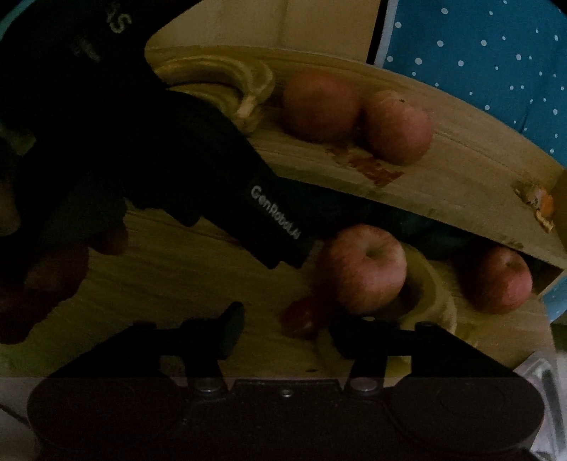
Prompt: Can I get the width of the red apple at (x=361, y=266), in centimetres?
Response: Close to 5.8 centimetres.

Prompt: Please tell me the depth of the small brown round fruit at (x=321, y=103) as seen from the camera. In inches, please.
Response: I'd say 7.2 inches.

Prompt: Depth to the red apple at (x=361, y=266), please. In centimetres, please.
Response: Around 16.0 centimetres.

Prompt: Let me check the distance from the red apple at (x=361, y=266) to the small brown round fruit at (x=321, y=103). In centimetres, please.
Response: roughly 12.6 centimetres

